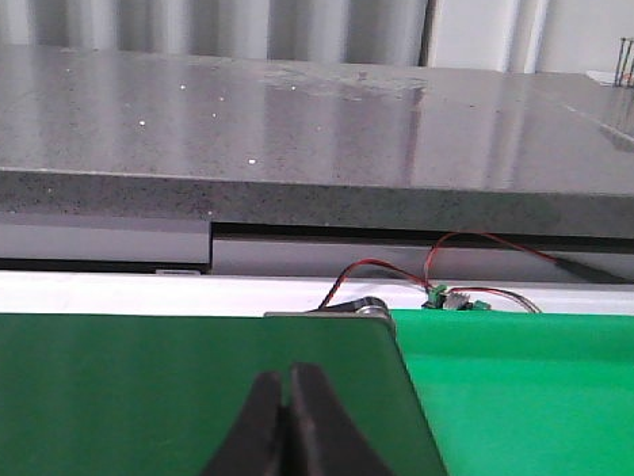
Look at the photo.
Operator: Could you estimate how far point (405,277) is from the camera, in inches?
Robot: I'd estimate 23.9 in.
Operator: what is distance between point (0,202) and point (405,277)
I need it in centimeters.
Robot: That's roughly 35.1 cm.
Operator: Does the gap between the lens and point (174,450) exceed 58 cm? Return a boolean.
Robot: False
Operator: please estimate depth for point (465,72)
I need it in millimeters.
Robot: Roughly 1136 mm from the viewpoint.
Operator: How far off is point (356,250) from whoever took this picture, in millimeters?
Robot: Depth: 597 mm.
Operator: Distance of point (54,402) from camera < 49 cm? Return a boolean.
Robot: True
